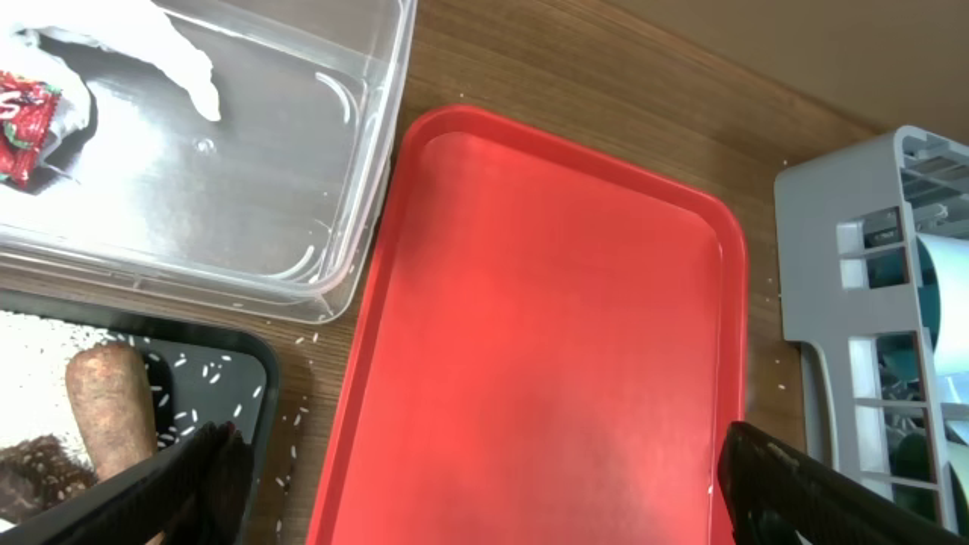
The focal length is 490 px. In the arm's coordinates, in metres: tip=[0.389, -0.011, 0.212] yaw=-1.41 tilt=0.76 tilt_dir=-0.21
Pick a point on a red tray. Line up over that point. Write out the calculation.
Red tray: pixel (542, 395)
Going straight down, the gripper lands at: (364, 411)
Gap right in the image ≈ 0.120 m
Gap up in the image ≈ 0.011 m
Image right, in the arm's axes = (cos(yaw), sin(yaw)) = (cos(-1.41), sin(-1.41)) = (0.160, -0.987)
Image up, in the arm's axes = (-sin(yaw), cos(yaw)) = (0.987, 0.160)
Move = gap right × image right + gap up × image up = 0.120 × (0.160, -0.987) + 0.011 × (0.987, 0.160) = (0.030, -0.117) m
Goal = tip + move = (0.389, -0.011) + (0.030, -0.117) = (0.419, -0.128) m
Length of the move = √(0.030² + (-0.117)²) = 0.121 m
Lined up already (within 0.02 m)? 0.121 ≥ 0.02, so no
